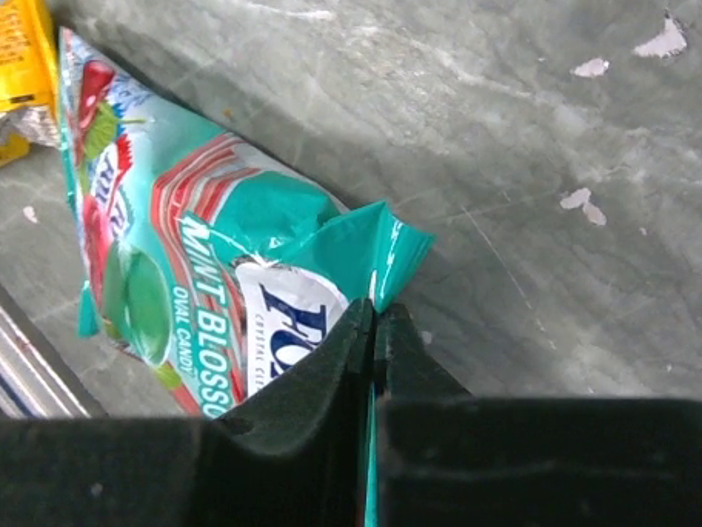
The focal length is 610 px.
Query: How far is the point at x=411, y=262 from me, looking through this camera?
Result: Maybe 13.8 cm.
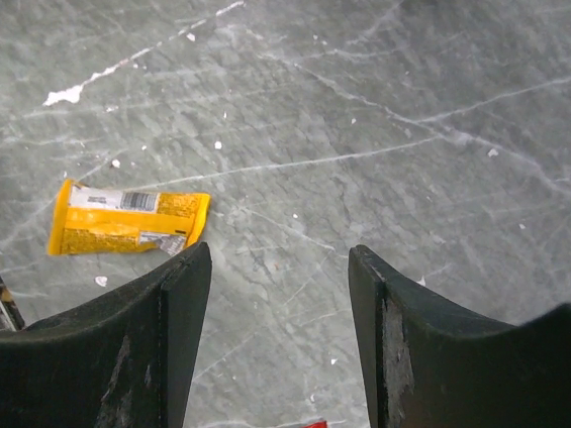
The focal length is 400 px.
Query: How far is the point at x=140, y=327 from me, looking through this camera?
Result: Maybe 7.9 cm.
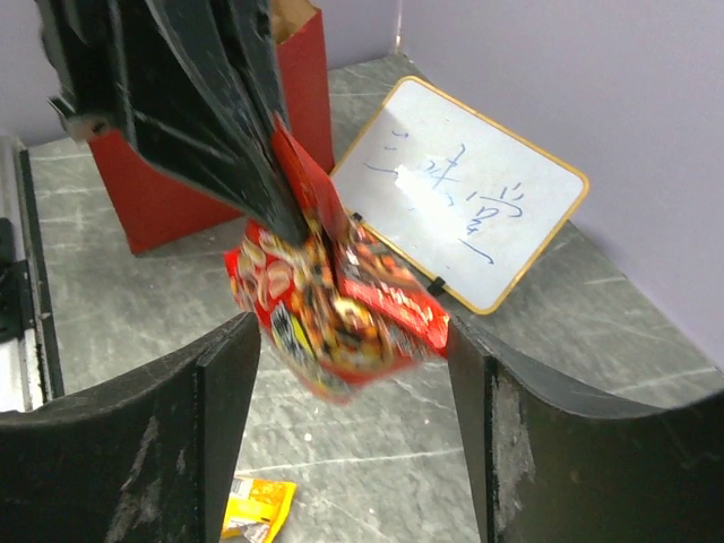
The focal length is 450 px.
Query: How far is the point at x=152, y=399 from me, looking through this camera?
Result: Maybe 7.4 cm.
